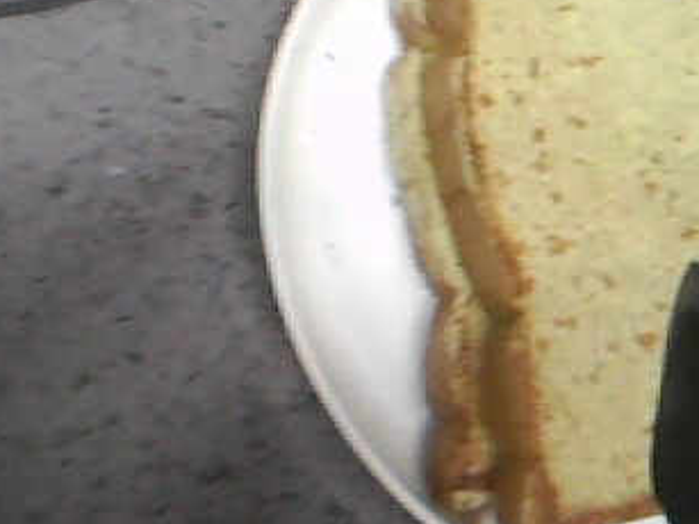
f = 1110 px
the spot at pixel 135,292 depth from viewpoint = 244mm
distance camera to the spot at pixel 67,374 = 236mm
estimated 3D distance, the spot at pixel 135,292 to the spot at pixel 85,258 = 13mm
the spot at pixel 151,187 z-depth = 251mm
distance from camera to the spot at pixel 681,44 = 246mm
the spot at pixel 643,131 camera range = 237mm
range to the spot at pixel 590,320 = 226mm
